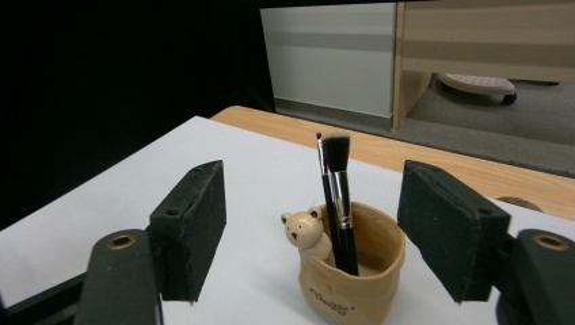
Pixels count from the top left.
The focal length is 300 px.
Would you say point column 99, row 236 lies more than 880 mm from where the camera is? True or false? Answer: False.
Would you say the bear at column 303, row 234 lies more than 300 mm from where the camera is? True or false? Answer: False.
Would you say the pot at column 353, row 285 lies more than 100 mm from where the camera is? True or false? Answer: True.
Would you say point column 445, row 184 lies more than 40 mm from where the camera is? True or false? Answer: True.
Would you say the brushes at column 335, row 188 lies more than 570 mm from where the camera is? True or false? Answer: False.
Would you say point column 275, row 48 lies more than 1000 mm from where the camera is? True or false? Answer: True.
